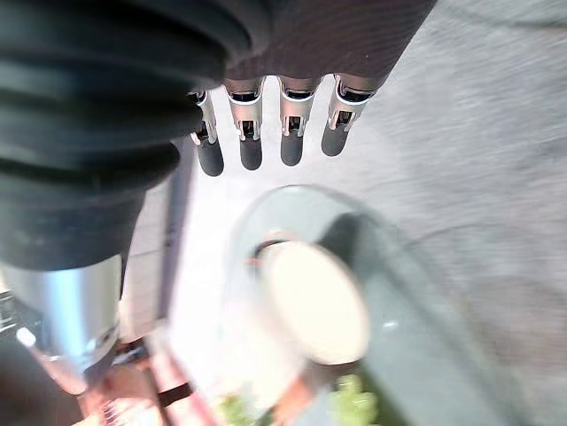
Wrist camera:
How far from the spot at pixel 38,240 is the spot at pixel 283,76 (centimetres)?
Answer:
8.0
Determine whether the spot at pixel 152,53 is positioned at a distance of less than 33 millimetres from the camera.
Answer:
No.
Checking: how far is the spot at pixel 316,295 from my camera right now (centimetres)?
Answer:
43.7
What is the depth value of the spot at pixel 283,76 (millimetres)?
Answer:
91
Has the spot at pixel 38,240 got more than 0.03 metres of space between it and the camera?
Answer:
Yes.
